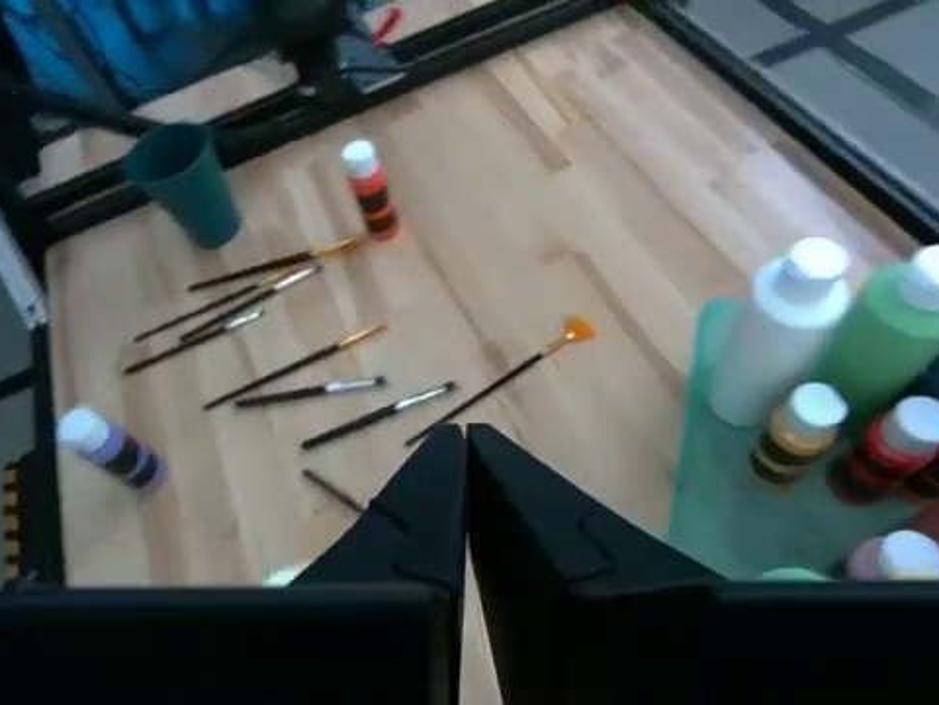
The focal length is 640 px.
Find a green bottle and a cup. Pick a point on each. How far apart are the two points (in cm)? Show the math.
Green bottle: pixel (912, 312), depth ≈ 32.5 cm
Cup: pixel (173, 167), depth ≈ 61.6 cm
Difference in the image plane ≈ 52.0 cm
Depth difference = 61.6 − 32.5 = 29.1 cm
Total distance = √(difference in the image plane² + depth difference²) = √(52.0² + 29.1²) = 59.6 cm
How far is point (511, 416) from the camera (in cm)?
48.9
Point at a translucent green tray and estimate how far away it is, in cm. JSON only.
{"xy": [756, 527], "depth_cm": 41.5}
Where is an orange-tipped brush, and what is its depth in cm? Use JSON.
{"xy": [578, 331], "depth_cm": 51.6}
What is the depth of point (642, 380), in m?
0.48
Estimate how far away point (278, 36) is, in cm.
62.4
